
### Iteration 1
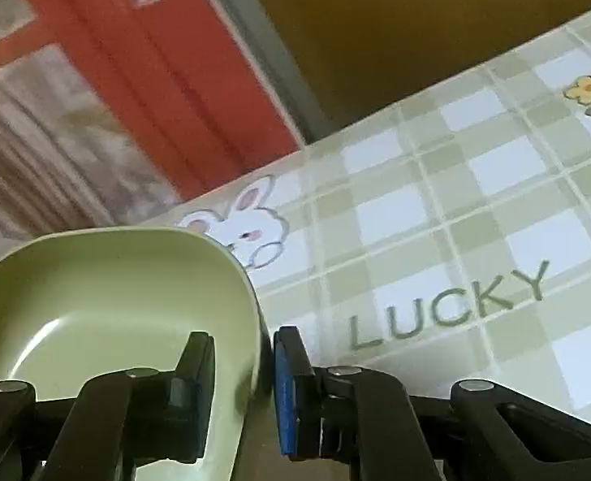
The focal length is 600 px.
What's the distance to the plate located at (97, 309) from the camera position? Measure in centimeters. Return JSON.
{"value_cm": 20}

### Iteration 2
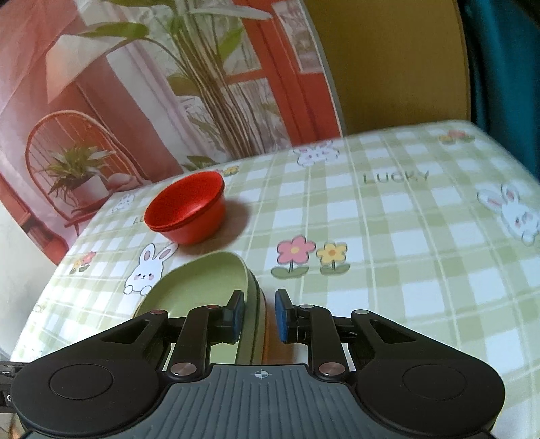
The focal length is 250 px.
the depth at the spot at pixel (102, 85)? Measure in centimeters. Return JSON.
{"value_cm": 41}
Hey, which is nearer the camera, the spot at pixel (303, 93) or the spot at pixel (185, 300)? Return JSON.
{"value": "spot at pixel (185, 300)"}
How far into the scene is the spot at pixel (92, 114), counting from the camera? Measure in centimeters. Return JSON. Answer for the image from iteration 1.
{"value_cm": 40}

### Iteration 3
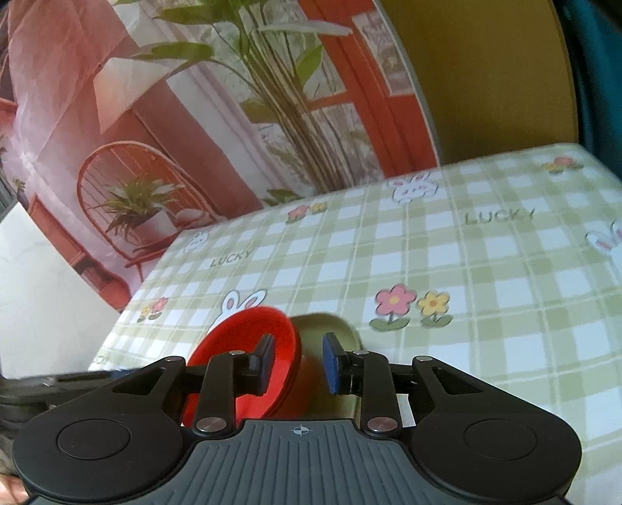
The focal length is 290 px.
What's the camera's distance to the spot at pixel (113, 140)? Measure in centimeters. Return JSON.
{"value_cm": 52}
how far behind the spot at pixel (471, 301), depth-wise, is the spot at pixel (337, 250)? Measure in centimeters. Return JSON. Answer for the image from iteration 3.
{"value_cm": 15}

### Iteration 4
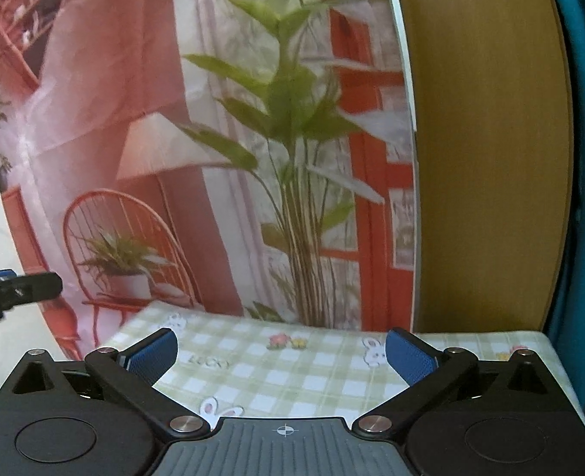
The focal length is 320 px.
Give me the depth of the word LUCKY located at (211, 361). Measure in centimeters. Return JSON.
{"value_cm": 56}
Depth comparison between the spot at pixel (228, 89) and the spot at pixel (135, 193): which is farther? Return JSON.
{"value": "spot at pixel (135, 193)"}
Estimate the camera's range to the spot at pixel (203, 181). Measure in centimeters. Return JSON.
{"value_cm": 61}
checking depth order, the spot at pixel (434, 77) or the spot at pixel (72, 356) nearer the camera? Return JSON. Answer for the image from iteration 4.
{"value": "spot at pixel (434, 77)"}
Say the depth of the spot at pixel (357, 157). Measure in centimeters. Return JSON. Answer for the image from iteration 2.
{"value_cm": 35}
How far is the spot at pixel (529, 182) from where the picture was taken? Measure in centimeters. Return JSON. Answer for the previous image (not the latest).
{"value_cm": 28}
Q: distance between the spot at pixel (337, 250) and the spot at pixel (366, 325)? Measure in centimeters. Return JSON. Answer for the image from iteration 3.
{"value_cm": 13}
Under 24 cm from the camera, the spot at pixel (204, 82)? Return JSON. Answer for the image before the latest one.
{"value": false}
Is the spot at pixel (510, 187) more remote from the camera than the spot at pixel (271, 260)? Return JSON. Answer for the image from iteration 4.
{"value": false}
